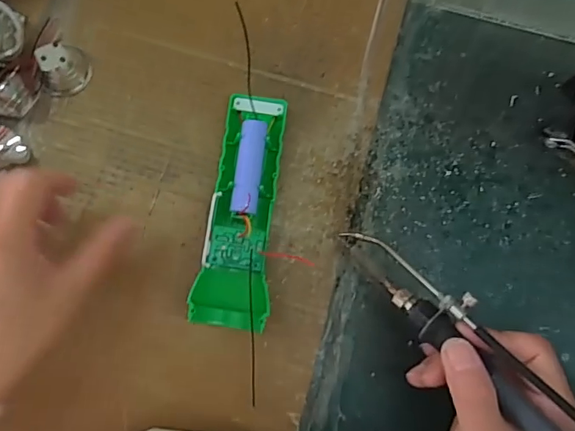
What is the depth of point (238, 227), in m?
0.308
